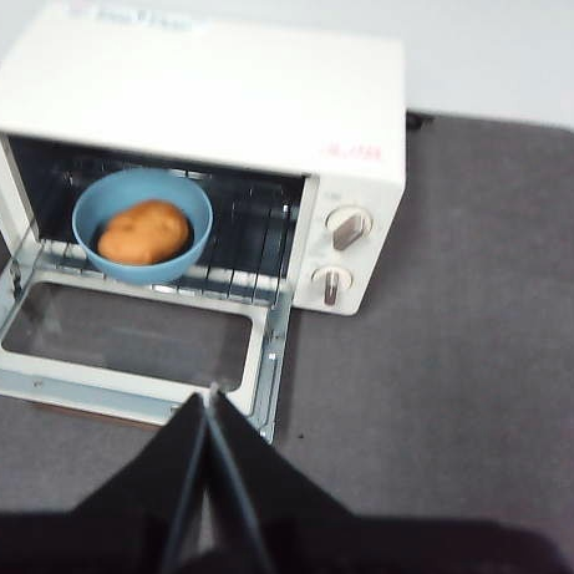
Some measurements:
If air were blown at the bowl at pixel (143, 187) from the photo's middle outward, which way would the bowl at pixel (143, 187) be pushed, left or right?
Left.
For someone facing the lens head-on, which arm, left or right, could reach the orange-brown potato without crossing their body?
Right.
